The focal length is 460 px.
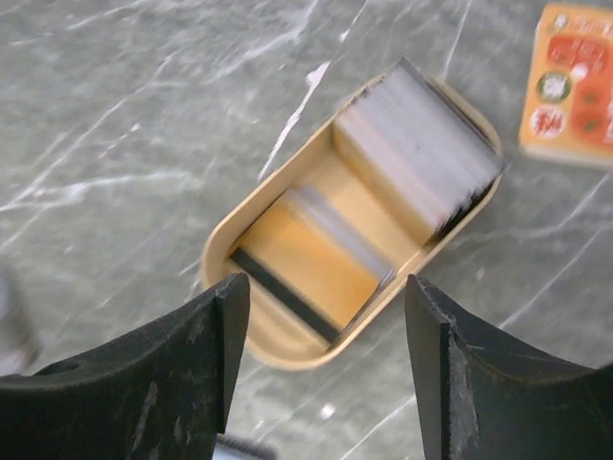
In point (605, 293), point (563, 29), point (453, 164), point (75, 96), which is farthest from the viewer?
point (75, 96)

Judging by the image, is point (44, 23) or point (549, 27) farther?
point (44, 23)

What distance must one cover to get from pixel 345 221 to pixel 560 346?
0.518ft

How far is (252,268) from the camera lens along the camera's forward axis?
297 mm

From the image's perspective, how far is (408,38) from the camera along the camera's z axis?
326mm

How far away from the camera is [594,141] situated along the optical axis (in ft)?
0.933

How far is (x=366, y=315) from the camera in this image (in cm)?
27.5

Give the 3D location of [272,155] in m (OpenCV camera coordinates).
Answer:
(-0.023, -0.052, 0.324)

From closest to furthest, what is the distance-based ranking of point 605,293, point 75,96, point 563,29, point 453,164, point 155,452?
point 155,452 → point 453,164 → point 605,293 → point 563,29 → point 75,96

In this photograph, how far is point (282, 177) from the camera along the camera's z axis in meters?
0.288

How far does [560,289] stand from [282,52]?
254 mm

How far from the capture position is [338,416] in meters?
0.287

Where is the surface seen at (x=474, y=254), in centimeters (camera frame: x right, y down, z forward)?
(11.0, 1.6, 29.3)

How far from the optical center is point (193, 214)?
12.76 inches

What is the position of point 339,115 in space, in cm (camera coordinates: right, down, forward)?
(1.9, -6.5, 26.0)

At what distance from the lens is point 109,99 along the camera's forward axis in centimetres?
34.9

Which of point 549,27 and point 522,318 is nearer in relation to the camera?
point 522,318

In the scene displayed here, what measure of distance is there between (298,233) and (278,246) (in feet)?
0.050

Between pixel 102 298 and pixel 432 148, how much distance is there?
0.781 feet

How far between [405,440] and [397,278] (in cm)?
10.0

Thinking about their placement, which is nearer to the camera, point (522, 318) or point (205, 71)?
point (522, 318)

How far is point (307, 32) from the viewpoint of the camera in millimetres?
338

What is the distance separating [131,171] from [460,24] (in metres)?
0.260
